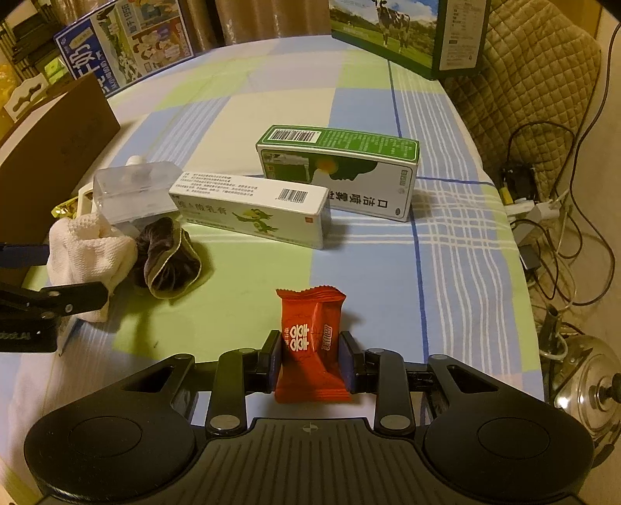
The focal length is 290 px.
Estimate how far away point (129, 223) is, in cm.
20.6
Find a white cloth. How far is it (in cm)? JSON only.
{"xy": [85, 248], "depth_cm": 14.5}
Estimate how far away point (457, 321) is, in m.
0.168
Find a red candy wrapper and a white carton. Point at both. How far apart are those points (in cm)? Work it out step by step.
Red candy wrapper: at (311, 312), depth ≈ 13.1 cm
White carton: at (281, 211), depth ≈ 18.2 cm
Gap across the image ≈ 6.0 cm
Depth gap = 18.2 − 13.1 = 5.1 cm
Distance = √(gap across the image² + depth gap²) = √(6.0² + 5.1²) = 7.9 cm
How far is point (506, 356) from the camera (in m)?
0.151
